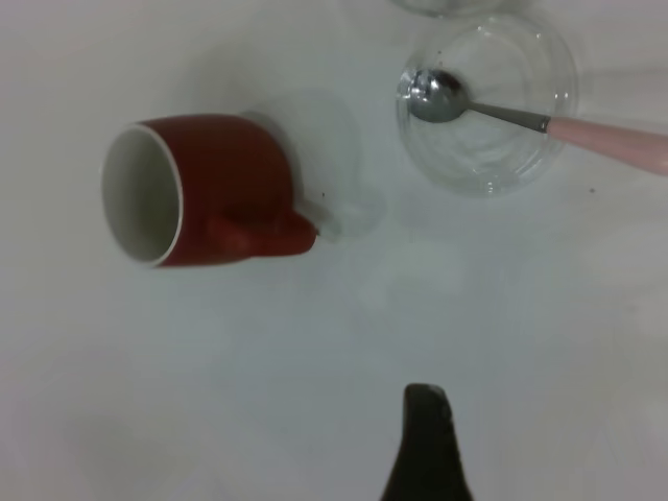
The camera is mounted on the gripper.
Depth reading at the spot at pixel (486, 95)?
~314 mm.
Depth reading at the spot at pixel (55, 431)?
~667 mm.
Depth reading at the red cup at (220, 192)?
~344 mm.
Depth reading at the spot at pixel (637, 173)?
~276 mm.
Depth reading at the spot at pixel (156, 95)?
~476 mm.
